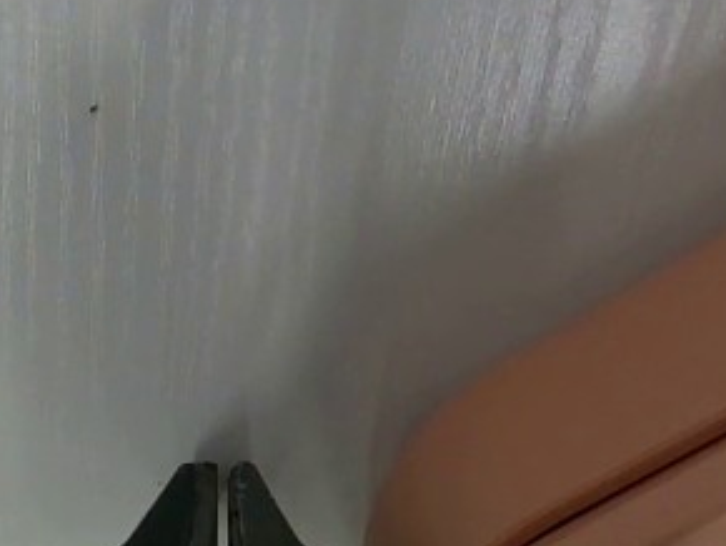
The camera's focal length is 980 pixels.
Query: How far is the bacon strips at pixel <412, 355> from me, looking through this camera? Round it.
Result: not in the image
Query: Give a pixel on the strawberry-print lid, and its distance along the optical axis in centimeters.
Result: not in this picture
Query: Let me know the depth of the box at pixel <702, 437>. Round it.
Result: 10cm
